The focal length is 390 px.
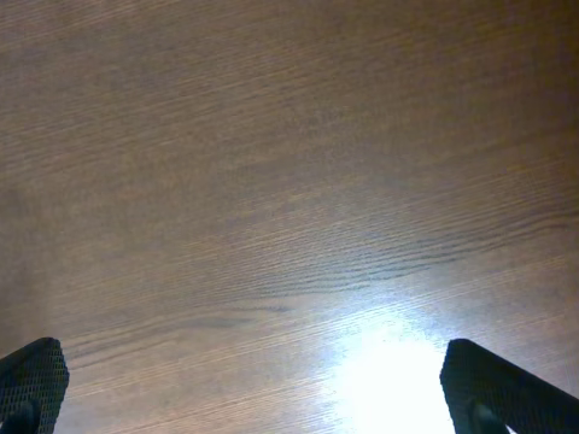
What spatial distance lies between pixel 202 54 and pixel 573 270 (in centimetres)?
39.5

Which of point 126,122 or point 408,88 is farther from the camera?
point 408,88

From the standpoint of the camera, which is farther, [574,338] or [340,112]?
[574,338]

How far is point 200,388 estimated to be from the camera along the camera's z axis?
1.158ft

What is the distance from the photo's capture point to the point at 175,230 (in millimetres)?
333

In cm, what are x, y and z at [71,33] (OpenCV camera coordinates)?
(-17.8, -15.1, 30.2)

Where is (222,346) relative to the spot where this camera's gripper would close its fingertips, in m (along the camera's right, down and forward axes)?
(-0.052, 0.083, 0.257)

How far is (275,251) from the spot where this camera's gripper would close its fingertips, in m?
0.25

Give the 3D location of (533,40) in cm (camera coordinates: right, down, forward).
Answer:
(21.3, -15.6, 36.2)

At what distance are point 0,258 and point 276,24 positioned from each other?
30.9cm

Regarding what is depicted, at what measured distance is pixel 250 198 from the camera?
1.114ft

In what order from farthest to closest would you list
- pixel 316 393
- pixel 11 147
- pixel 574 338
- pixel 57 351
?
pixel 574 338 > pixel 316 393 > pixel 11 147 > pixel 57 351

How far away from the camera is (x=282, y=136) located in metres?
0.34

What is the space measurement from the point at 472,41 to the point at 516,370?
349mm

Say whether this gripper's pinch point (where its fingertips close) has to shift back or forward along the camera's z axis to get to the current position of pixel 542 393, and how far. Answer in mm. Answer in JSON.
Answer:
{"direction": "back", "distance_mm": 24}

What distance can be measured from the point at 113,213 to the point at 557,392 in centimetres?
32.1

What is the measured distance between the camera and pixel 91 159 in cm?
31.5

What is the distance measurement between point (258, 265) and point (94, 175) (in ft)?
0.53

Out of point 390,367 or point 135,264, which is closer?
point 135,264

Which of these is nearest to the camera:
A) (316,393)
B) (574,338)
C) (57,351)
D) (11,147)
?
(57,351)

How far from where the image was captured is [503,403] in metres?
0.08

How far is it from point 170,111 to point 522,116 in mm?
312

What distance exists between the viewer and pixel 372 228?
35.9 centimetres

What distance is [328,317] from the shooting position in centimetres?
36.3

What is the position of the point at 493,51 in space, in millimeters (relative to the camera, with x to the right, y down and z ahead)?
(178, -145, 358)

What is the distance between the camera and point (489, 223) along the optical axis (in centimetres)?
37.6

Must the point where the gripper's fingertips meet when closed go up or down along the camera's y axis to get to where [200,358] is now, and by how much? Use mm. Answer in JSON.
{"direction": "down", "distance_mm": 94}
